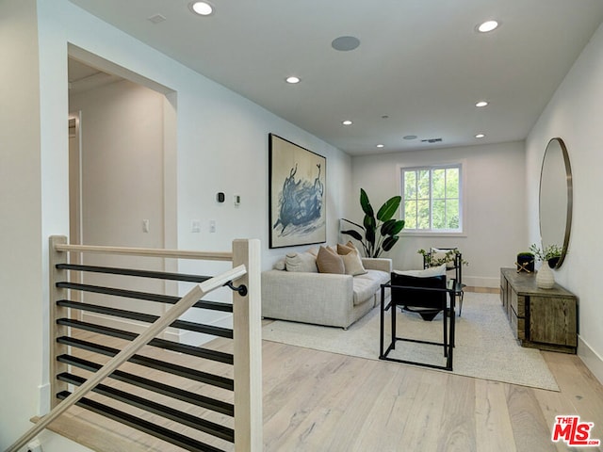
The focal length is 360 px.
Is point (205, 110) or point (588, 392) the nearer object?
point (588, 392)

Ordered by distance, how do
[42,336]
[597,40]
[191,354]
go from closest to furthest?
[191,354]
[42,336]
[597,40]

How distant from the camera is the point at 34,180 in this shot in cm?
222

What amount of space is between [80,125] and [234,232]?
2.10 m

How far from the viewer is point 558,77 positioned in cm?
348

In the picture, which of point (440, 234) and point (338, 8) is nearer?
point (338, 8)

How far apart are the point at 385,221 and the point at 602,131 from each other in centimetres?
417

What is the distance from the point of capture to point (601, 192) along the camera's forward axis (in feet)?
8.41

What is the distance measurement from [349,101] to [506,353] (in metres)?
3.06

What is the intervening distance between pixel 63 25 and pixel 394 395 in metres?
3.28

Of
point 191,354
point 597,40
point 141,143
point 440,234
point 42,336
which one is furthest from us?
point 440,234

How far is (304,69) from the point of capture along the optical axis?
3.30m

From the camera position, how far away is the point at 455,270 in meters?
5.75

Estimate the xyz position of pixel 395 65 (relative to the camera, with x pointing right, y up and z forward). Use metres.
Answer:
(0.85, 1.45, 3.21)

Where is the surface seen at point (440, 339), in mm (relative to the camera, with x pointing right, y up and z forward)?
(1392, -1137, 3559)

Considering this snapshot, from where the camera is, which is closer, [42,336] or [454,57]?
[42,336]

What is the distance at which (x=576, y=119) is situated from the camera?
10.3 ft

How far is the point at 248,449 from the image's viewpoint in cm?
148

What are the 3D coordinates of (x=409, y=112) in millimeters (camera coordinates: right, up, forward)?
(1392, 1465, 4586)

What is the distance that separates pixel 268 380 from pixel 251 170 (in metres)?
2.39

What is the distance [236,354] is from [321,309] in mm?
2482

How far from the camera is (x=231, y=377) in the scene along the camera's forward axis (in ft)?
8.99

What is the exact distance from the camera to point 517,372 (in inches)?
108
